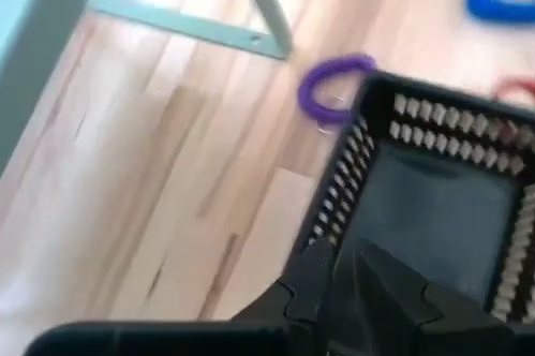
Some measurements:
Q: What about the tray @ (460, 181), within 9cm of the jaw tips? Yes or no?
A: no
